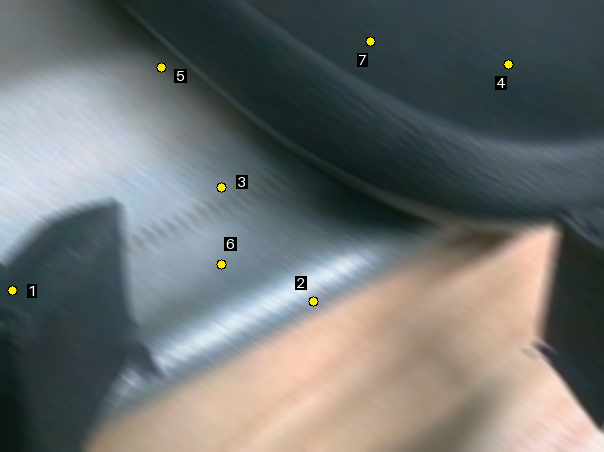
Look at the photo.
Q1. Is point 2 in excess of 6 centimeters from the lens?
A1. Yes

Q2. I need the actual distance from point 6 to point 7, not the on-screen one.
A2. 4.7 centimeters

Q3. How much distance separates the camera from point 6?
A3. 11.3 centimeters

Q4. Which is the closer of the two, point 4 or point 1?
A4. Point 1

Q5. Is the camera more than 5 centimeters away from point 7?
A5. Yes

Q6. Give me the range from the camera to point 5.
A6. 14.0 centimeters

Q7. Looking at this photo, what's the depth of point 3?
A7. 12.4 centimeters

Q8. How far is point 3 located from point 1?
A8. 6.1 centimeters

